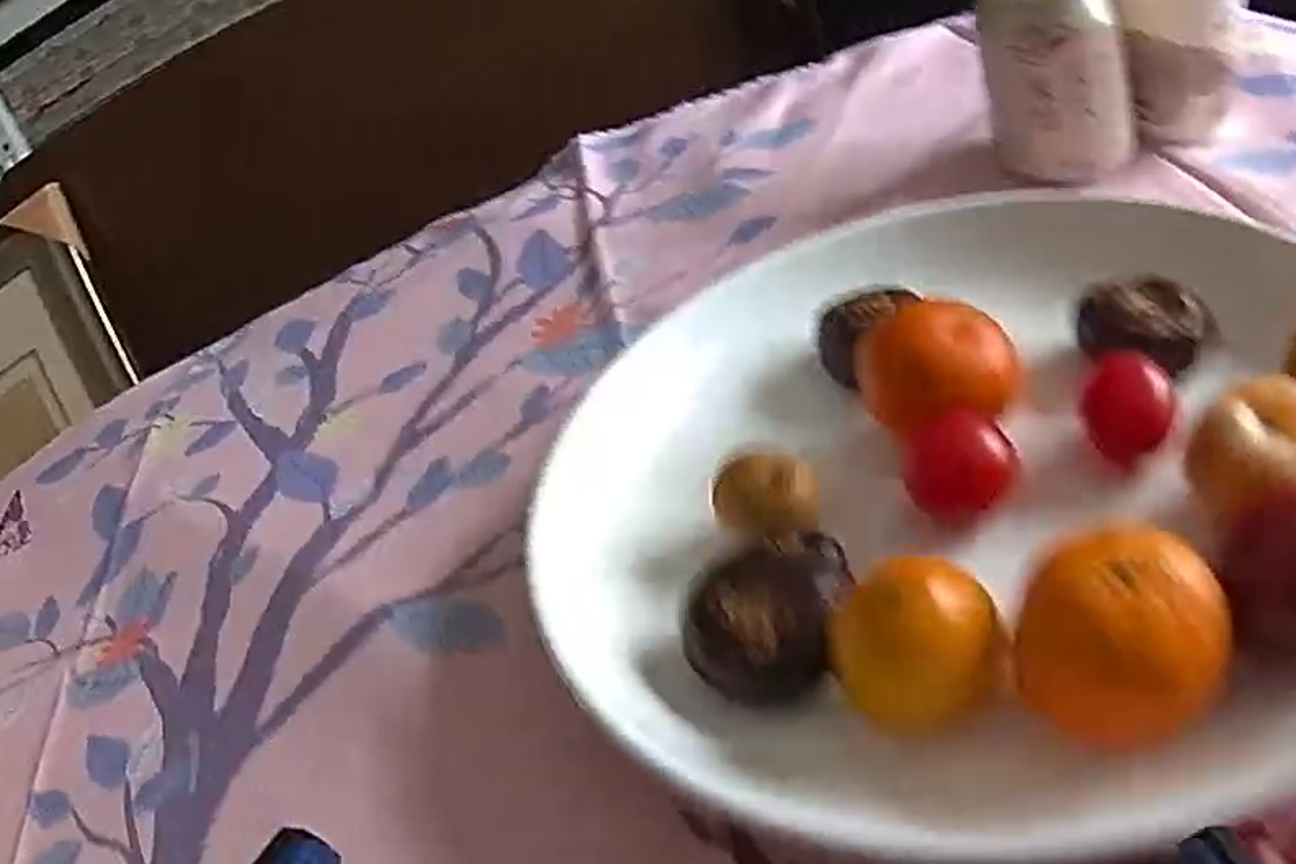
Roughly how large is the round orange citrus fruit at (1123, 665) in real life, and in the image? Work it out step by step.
True size ≈ 4.4 cm
Opposite edges: (1123, 528), (1123, 747)
Apparent size = 747 - 528 = 219 px
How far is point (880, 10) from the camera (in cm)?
99.5
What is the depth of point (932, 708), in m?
0.20
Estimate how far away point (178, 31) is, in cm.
87.2
